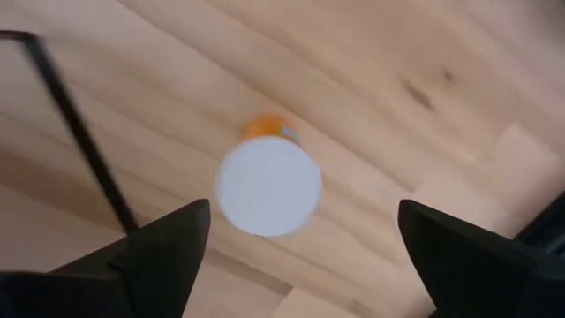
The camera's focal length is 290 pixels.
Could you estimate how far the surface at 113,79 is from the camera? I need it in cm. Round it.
17 centimetres.
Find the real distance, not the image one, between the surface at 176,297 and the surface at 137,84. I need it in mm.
132 millimetres.
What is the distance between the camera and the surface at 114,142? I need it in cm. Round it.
18 centimetres.
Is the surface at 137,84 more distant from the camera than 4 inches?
Yes.
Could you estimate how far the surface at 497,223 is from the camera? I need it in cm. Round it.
21 centimetres.
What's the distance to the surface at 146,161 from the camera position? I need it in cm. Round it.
18 centimetres.
